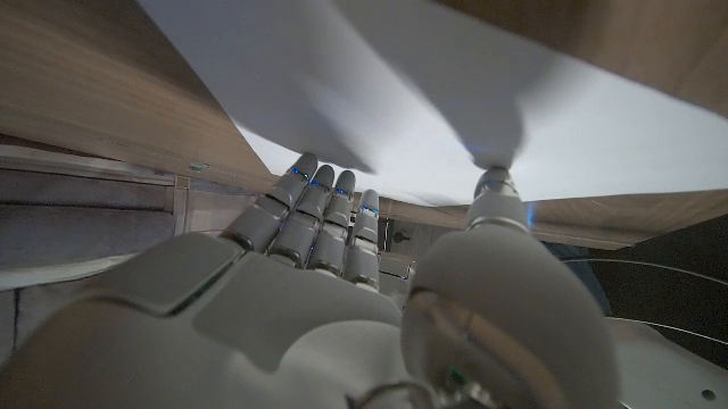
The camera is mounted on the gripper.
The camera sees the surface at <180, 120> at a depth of 157 millimeters.
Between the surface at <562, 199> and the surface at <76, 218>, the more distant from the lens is the surface at <76, 218>.
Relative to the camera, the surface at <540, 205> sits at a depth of 213 millimeters.
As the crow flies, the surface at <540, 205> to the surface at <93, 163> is 701 millimeters.
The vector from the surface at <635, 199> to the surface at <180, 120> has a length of 281 millimeters.
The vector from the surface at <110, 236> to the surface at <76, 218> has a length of 55 millimeters.
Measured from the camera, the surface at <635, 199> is 153 millimeters away.
